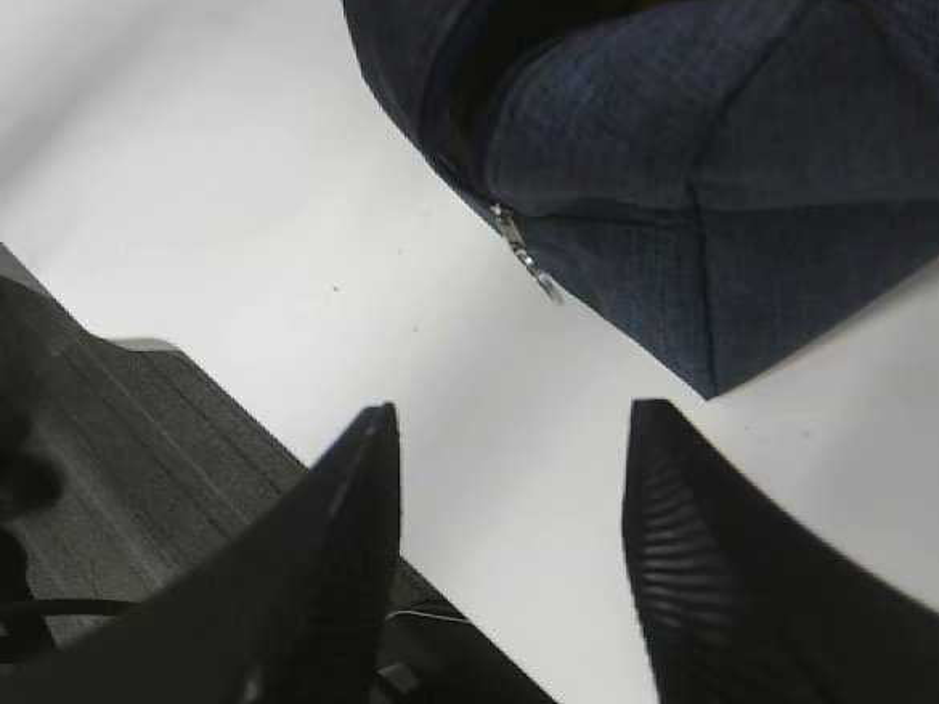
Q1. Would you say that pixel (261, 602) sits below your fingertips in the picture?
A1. Yes.

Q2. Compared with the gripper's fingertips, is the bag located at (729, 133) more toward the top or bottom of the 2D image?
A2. Top.

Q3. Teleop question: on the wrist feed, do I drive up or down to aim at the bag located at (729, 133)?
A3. Up.

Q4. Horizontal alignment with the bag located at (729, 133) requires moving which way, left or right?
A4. Right.

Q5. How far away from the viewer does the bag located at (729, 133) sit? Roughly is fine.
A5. 15 cm.

